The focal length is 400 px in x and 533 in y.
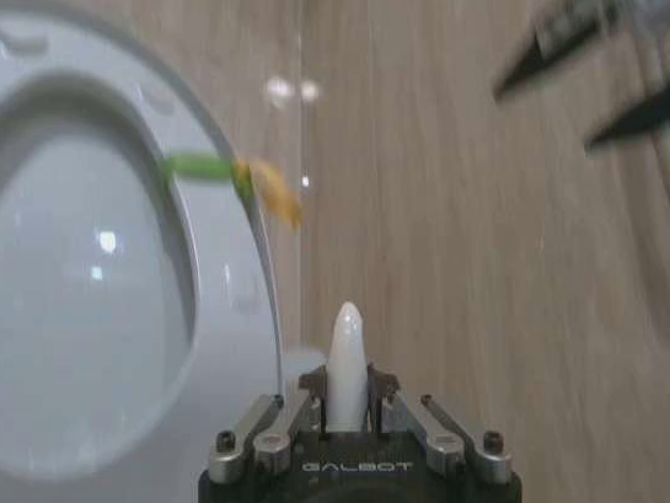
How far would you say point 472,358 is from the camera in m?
0.579

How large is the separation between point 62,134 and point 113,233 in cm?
9.8

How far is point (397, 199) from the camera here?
2.442 feet

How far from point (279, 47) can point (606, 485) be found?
0.967 metres

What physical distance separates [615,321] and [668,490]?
5.23 inches

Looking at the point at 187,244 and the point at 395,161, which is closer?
the point at 187,244

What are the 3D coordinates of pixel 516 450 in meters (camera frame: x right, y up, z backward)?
(0.234, -0.193, -0.511)

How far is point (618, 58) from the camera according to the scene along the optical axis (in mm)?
493

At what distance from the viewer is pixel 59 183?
0.411 metres

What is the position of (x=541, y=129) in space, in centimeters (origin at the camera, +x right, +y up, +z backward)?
(28.4, 12.6, -55.2)

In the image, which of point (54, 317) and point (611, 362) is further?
point (611, 362)

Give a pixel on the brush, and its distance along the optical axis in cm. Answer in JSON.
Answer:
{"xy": [346, 352], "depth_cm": 19.0}

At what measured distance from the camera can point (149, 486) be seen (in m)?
0.307

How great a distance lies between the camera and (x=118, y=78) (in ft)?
1.505

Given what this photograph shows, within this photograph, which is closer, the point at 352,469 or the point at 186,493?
the point at 352,469

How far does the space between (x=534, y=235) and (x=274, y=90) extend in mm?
695

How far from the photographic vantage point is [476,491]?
0.382ft

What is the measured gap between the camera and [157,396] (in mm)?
381
